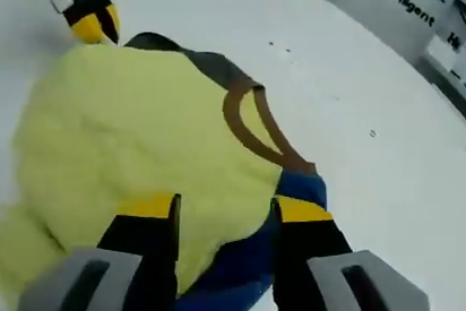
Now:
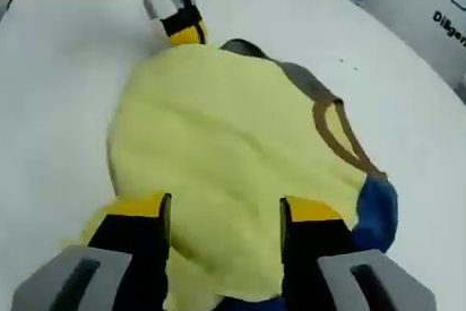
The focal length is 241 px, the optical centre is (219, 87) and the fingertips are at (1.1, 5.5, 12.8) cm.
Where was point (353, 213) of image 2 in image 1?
[265, 212]
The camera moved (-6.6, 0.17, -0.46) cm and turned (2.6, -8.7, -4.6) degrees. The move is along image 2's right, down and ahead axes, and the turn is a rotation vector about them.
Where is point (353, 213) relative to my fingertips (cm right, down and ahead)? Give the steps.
Same point in image 1: (265, 212)
Lens distortion: too large to triangulate
Estimated depth ≈ 17.2 cm
Right of the camera ≈ 12.2 cm
Down from the camera ≈ 11.5 cm
Offset = (right, down, depth) − fingertips = (12.2, 11.5, 17.2) − (1.1, 5.5, 12.8) = (11.1, 6.0, 4.4) cm
Between the fingers? no
